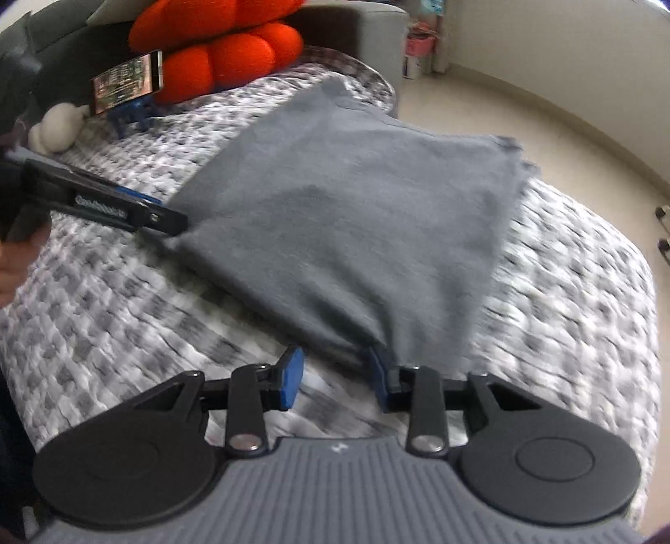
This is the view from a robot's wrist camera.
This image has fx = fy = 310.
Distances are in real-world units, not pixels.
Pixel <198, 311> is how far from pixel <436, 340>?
0.153 m.
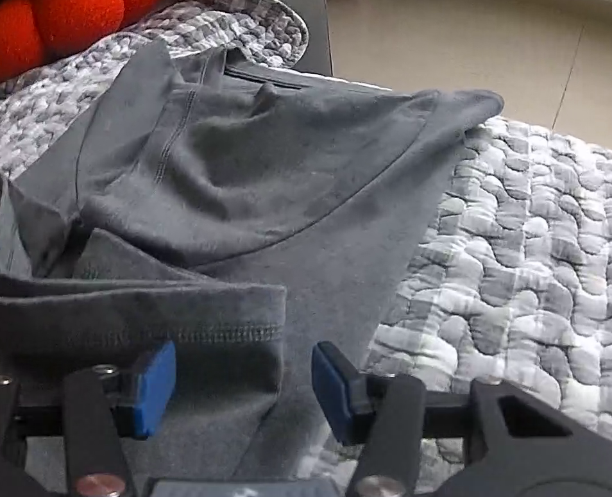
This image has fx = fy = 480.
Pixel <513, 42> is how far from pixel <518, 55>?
0.103 m.
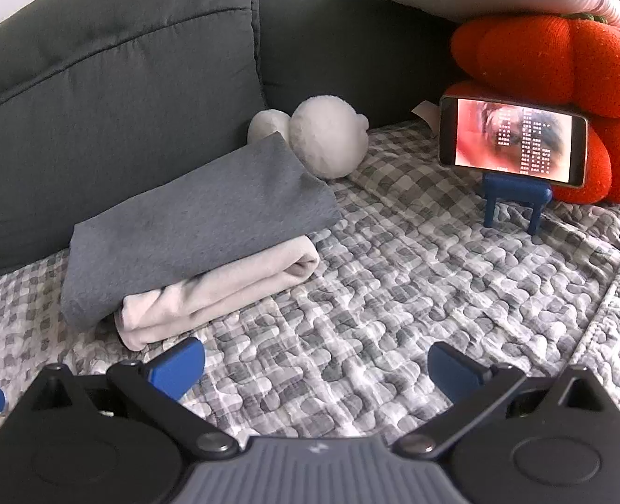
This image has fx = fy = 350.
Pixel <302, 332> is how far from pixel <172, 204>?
0.178 m.
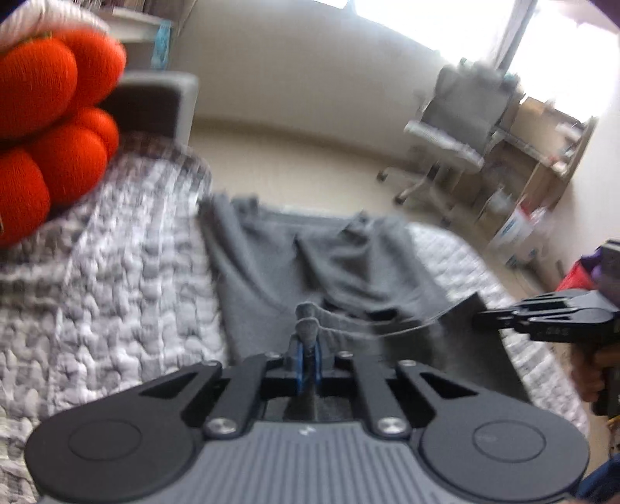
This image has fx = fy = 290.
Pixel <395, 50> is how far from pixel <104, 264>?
2.308 m.
